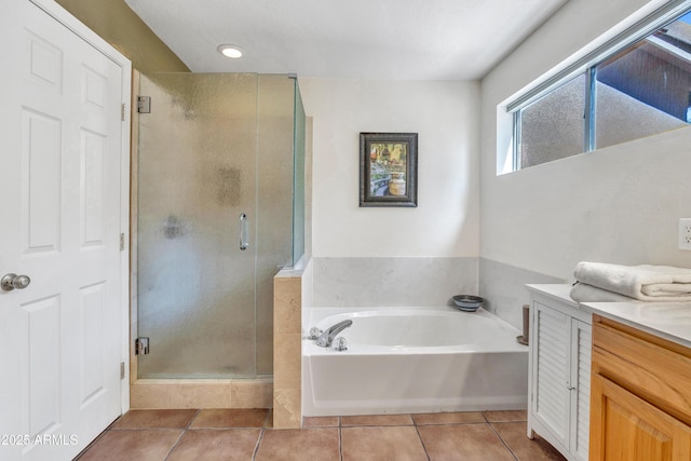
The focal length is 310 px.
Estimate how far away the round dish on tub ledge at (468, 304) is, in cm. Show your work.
Edge pixels: (451, 299), (484, 303)
True size ≈ 27.1 cm
Size in pixels = √((484 − 451)² + (303 − 299)²) = 33 px
Distance from the camera = focal length × true size ÷ size in pixels = 310 × 27.1 ÷ 33 = 254.6 cm
